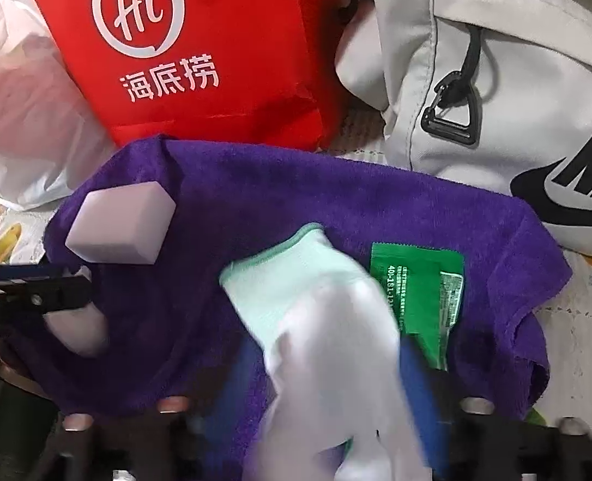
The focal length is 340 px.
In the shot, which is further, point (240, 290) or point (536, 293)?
point (240, 290)

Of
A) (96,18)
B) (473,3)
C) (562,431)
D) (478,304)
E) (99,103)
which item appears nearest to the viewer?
(562,431)

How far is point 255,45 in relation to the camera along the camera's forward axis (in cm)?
18.9

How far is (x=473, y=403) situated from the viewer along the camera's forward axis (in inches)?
2.79

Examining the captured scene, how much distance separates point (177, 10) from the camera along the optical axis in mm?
173

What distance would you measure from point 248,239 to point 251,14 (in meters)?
0.147

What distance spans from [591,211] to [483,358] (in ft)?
0.348

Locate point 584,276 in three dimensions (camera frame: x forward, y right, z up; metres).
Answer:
(0.161, 0.191, -0.022)

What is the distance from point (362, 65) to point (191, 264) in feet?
0.569

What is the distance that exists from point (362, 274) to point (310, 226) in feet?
0.166

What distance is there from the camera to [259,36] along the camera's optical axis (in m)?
0.184

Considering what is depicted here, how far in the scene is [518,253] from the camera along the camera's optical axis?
148mm

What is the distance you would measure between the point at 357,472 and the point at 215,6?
0.869 ft

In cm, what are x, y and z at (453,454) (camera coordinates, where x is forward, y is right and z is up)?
(5.9, 3.5, -4.9)

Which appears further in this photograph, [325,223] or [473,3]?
[325,223]

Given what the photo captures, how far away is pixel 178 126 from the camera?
0.260 meters

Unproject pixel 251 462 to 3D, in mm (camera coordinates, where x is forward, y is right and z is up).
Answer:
(133, -23, -104)

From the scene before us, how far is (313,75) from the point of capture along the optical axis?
0.207 m

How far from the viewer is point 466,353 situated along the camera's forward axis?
147 millimetres

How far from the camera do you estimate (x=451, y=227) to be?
18.1cm

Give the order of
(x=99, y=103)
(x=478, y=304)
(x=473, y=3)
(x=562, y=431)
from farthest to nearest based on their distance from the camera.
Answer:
1. (x=99, y=103)
2. (x=478, y=304)
3. (x=473, y=3)
4. (x=562, y=431)

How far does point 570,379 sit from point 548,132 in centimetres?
13.6

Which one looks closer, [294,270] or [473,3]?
[473,3]
